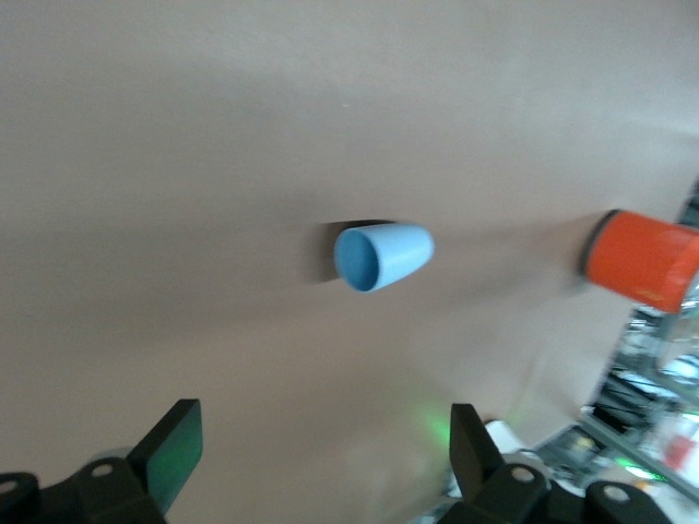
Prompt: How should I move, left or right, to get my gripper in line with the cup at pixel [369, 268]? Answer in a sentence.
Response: It's right for the cup at pixel [369, 268].

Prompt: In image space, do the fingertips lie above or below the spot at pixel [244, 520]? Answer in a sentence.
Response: The fingertips appear above the spot at pixel [244, 520] in the 2D image.

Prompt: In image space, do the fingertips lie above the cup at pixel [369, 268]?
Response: No.

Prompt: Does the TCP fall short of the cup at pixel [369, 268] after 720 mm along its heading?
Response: no

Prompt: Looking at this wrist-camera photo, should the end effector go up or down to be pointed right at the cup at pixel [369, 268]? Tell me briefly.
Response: Up, in the camera frame.

